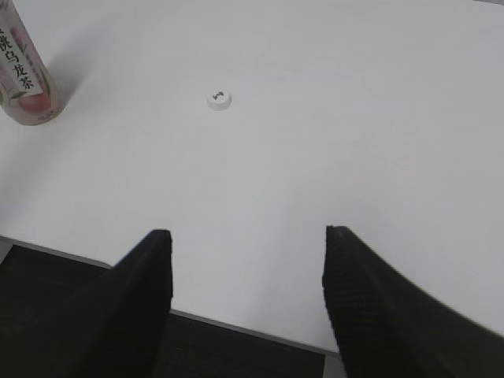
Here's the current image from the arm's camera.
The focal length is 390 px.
fingertip distance (the bottle) (cm) = 41
